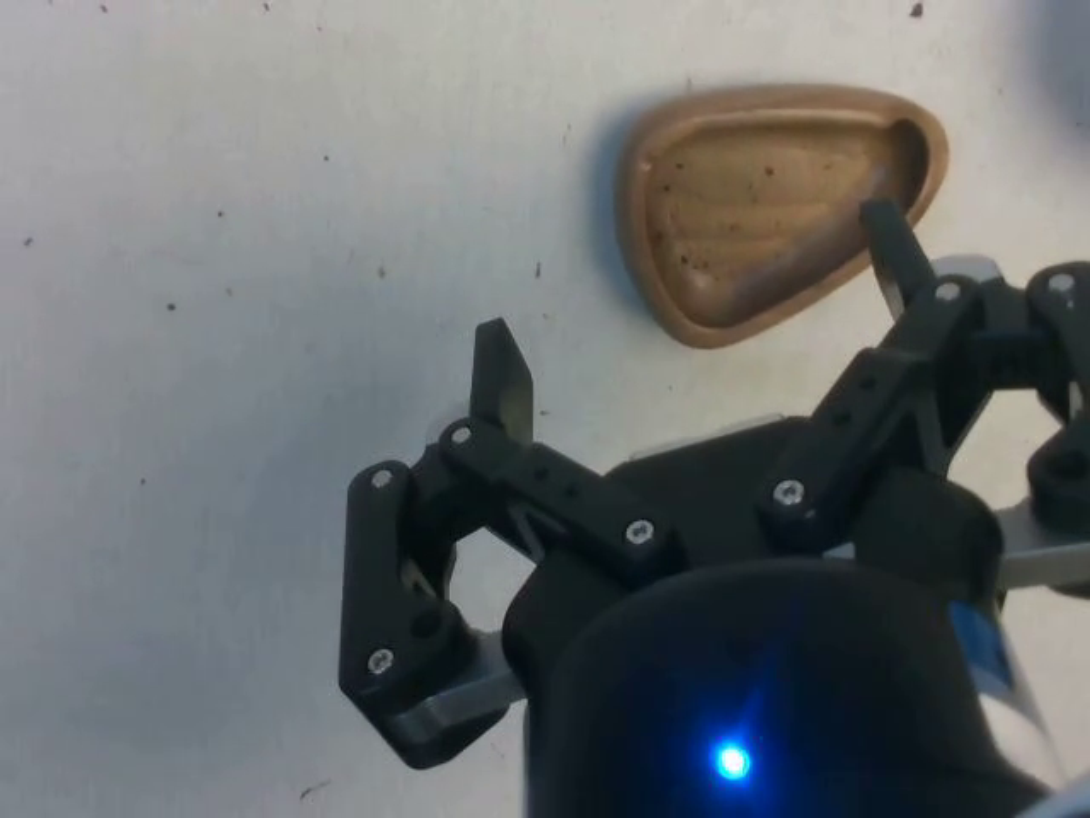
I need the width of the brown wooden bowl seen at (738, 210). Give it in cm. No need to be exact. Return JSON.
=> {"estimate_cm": 10}
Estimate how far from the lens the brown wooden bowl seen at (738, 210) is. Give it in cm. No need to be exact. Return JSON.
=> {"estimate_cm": 32}
